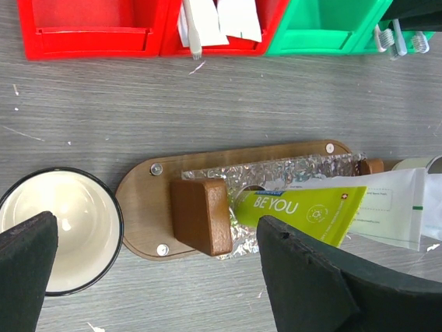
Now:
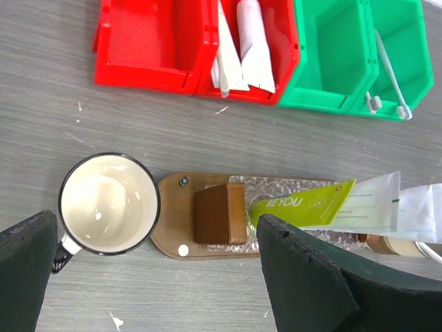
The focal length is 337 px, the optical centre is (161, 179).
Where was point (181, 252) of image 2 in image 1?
[160, 252]
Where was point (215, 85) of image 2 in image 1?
[184, 43]
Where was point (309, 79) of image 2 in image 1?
[303, 11]
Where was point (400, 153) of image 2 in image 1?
[409, 90]
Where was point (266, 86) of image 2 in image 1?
[250, 35]
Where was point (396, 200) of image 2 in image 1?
[419, 206]
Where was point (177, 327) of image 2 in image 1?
[165, 324]
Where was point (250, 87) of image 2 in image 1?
[229, 39]
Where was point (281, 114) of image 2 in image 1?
[270, 63]
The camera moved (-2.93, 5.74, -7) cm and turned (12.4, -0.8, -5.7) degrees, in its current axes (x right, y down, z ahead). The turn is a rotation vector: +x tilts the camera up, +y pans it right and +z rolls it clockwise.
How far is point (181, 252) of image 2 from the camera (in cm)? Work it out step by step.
Same point in image 1: (160, 252)
Lens distortion: small
Corrected for the turn = (160, 252) rotated by (-12.4, 0.8, 5.7) degrees = (153, 333)
Shift in y = 333 - 252 = 81 px
Pixels from centre = 333 - 179 = 154 px
Depth = (focal length * move down - pixels from centre * move ahead) / shift = (337 * 5.74 - 154 * (-7)) / 81 = (1934.38 - (-1078)) / 81 = 3012.38 / 81 = 37.2 cm
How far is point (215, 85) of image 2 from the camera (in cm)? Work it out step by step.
Same point in image 1: (184, 43)
Lens distortion: small
Corrected for the turn = (184, 43) rotated by (-12.4, 0.8, 5.7) degrees = (196, 125)
Shift in y = 125 - 85 = 40 px
Pixels from centre = 125 - 179 = -54 px
Depth = (focal length * move down - pixels from centre * move ahead) / shift = (337 * 5.74 - (-54) * (-7)) / 40 = (1934.38 - 378) / 40 = 1556.38 / 40 = 38.9 cm
